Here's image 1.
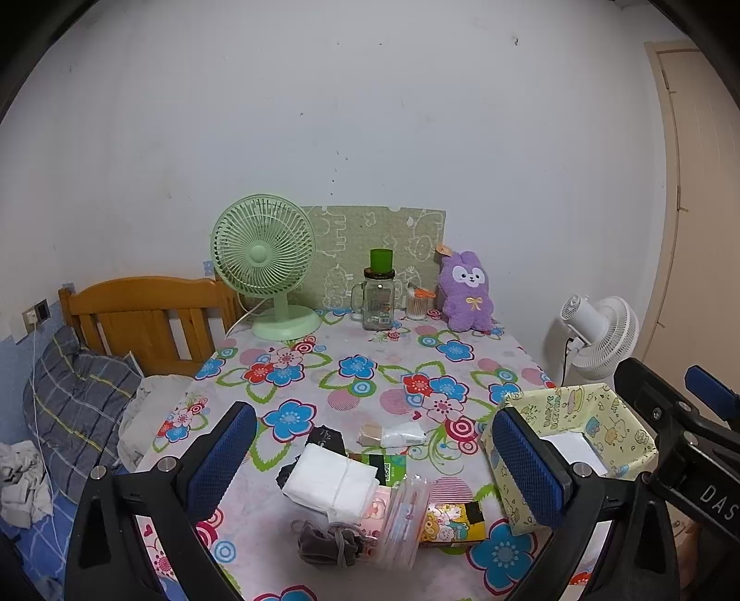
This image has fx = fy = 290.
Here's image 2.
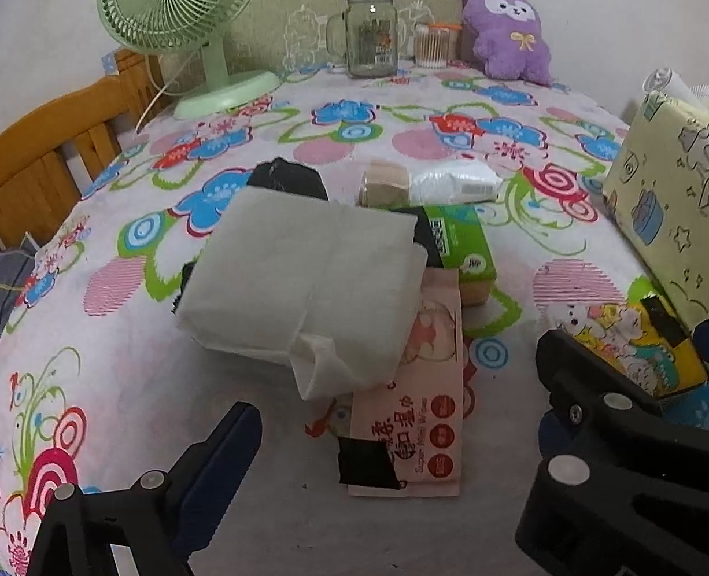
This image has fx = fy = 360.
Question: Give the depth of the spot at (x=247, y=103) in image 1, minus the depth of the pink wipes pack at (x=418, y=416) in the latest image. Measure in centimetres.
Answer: 42 centimeters

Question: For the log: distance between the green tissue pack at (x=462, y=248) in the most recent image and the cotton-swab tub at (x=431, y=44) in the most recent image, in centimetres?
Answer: approx. 50 centimeters

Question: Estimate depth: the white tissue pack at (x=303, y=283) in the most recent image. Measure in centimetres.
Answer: approx. 12 centimeters

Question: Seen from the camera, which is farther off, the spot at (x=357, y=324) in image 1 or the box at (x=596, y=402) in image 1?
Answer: the spot at (x=357, y=324) in image 1

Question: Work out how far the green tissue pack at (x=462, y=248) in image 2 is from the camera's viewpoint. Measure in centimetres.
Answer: approx. 16 centimeters

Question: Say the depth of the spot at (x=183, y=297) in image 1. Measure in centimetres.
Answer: approx. 71 centimeters

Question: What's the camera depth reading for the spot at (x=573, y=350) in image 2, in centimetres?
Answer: approx. 8 centimeters

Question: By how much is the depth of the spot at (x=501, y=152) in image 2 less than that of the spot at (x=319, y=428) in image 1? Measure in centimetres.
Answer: 6 centimeters

